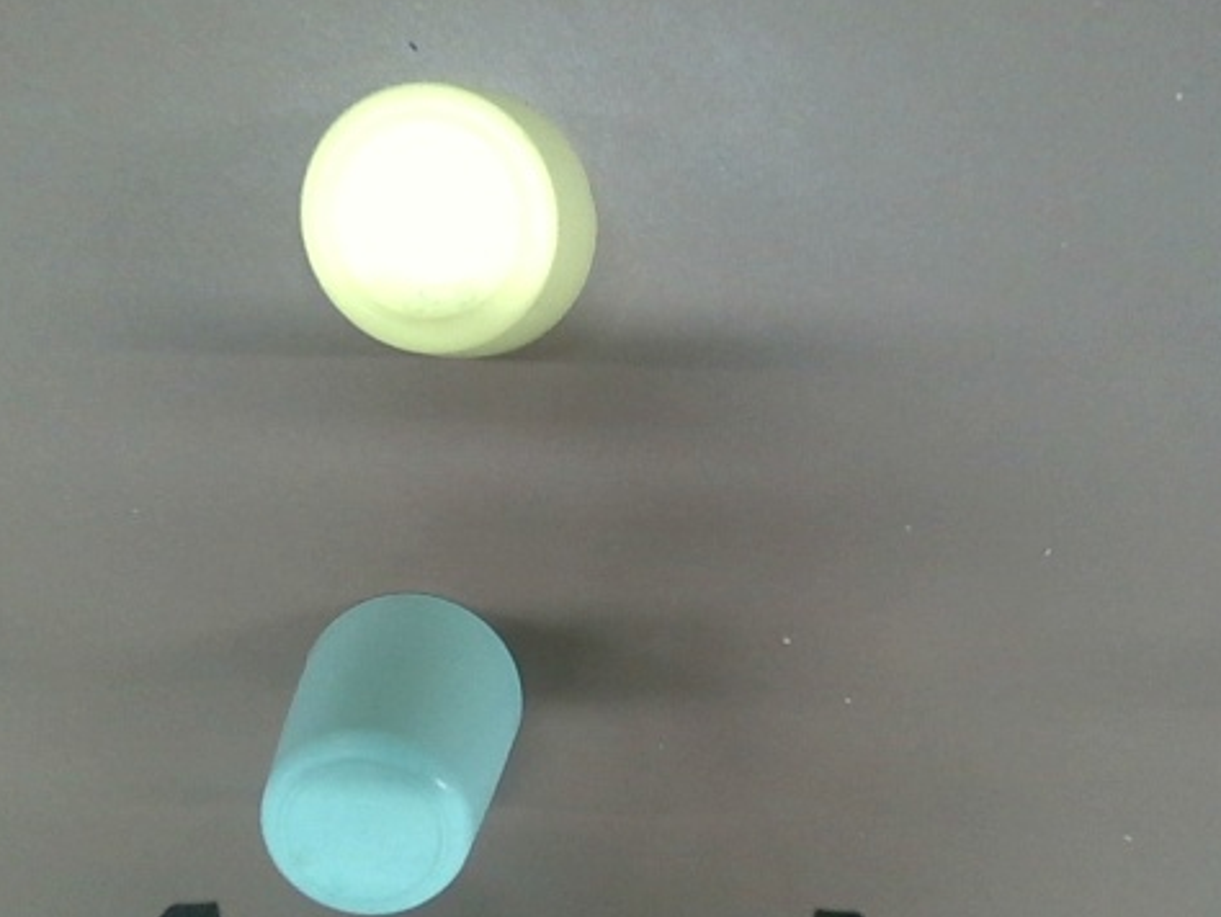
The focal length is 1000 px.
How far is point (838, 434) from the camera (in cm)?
31.7
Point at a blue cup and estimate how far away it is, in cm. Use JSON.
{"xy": [408, 707], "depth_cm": 27.4}
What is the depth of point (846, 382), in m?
0.31
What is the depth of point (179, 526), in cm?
32.3
